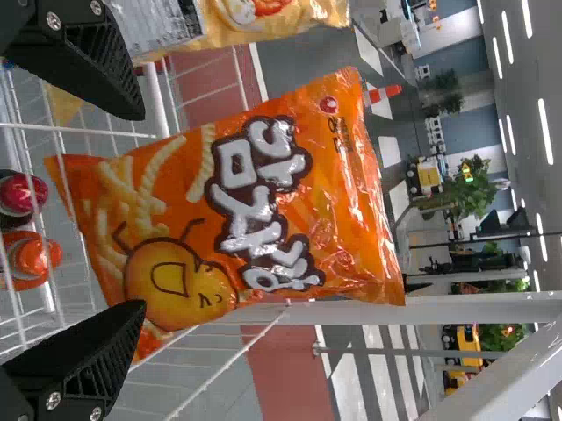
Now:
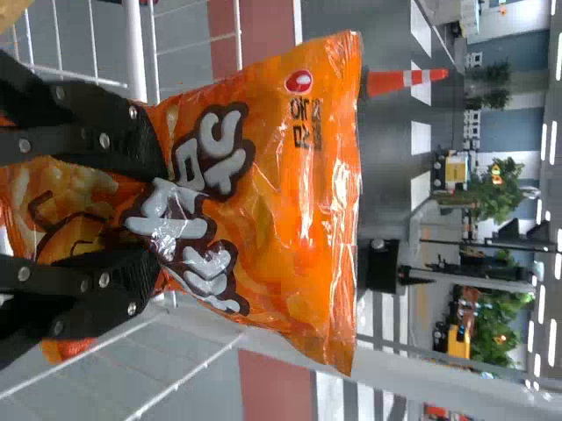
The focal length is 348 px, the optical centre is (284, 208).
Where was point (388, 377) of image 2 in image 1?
[403, 311]
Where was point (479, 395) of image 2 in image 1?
[469, 304]
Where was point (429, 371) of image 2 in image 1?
[432, 299]
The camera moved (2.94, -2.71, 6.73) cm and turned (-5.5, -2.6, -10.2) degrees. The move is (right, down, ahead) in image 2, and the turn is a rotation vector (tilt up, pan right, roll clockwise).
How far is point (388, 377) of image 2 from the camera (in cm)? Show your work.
Match in image 1: (403, 311)
Lens distortion: small
With the camera's turn undone = (403, 311) rotated by (5.5, 2.6, 10.2) degrees = (400, 297)
Disparity in y = 297 - 377 = -80 px
Pixels from centre = 297 - 208 = 89 px
Depth = (focal length * move down - pixels from centre * move ahead) / disparity = (348 * (-2.71) - 89 * 6.73) / (-80) = (-943.08 - 598.97) / (-80) = -1542.05 / (-80) = 19.3 cm
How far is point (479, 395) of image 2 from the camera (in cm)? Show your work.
Match in image 1: (469, 304)
Lens distortion: small
With the camera's turn undone = (469, 304) rotated by (5.5, 2.6, 10.2) degrees = (467, 303)
Disparity in y = 303 - 395 = -92 px
Pixels from centre = 303 - 208 = 95 px
Depth = (focal length * move down - pixels from centre * move ahead) / disparity = (348 * (-2.71) - 95 * 6.73) / (-92) = (-943.08 - 639.35) / (-92) = -1582.43 / (-92) = 17.2 cm
